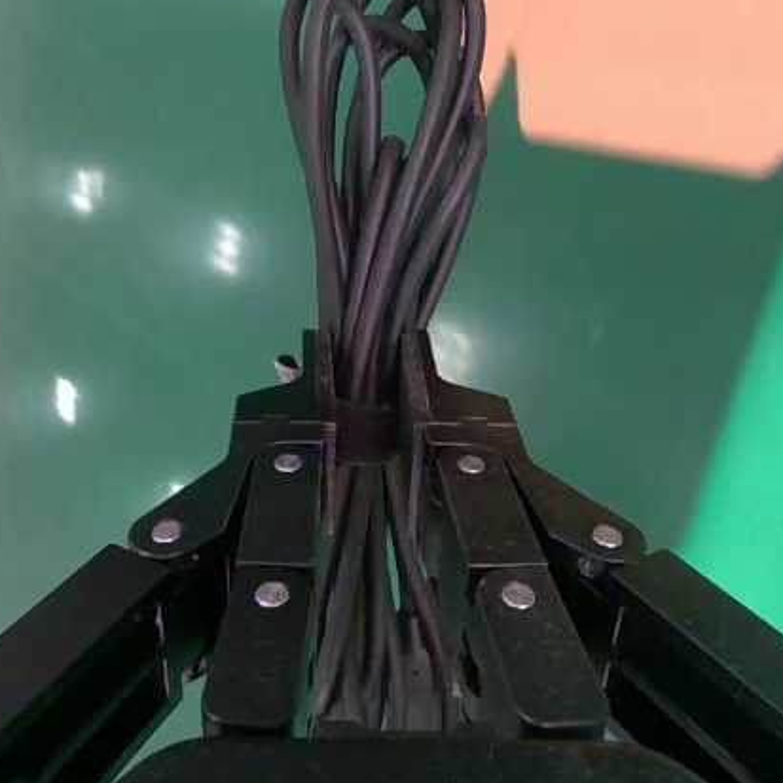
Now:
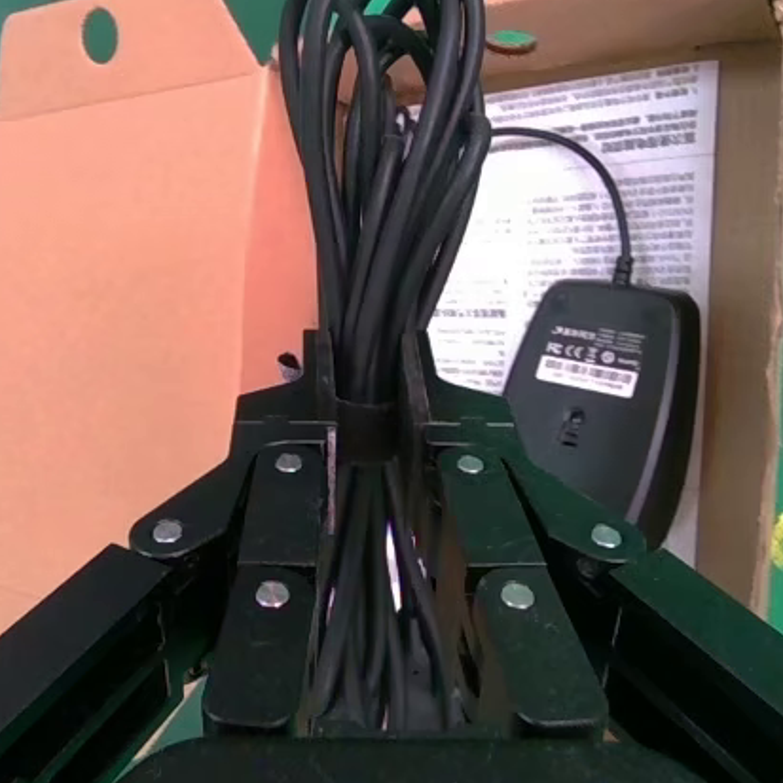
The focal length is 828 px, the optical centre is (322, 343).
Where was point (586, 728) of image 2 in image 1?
on the gripper
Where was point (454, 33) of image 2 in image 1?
moved
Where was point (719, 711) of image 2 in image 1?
on the gripper
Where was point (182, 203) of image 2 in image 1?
out of view
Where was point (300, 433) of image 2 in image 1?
on the gripper
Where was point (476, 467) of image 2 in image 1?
on the gripper
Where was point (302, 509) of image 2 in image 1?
on the gripper
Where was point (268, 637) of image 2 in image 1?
on the gripper
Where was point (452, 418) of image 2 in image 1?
on the gripper
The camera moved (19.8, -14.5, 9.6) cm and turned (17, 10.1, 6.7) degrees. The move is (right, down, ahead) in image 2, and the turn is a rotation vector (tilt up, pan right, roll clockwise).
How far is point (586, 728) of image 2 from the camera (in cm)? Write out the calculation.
Match in image 1: it moves with the camera, so can't triangulate
Depth by eye ≈ 7.9 cm
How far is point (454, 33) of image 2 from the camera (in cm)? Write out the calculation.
Match in image 1: it moved, so can't triangulate
Depth by eye ≈ 14.8 cm
